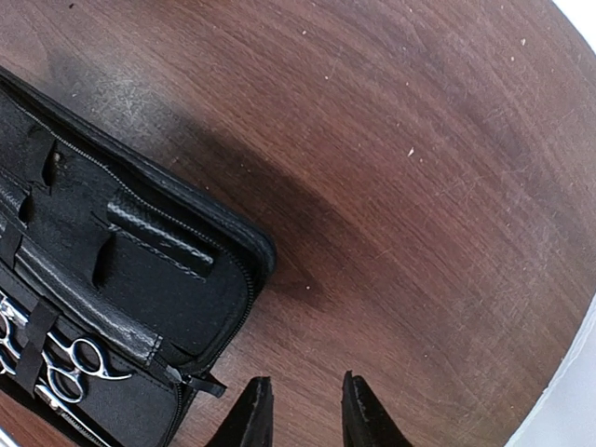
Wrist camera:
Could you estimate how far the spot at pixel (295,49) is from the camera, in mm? Looks like 184 mm.
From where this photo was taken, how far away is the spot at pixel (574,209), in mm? 212 mm, roughly.
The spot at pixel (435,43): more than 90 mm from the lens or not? yes
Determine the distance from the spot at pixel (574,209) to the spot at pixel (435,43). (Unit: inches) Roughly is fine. Straight line: 8 in.
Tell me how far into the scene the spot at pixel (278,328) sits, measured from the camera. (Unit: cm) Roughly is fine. I'd estimate 18 cm.
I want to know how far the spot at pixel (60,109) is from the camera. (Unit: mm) It's 113 mm away.
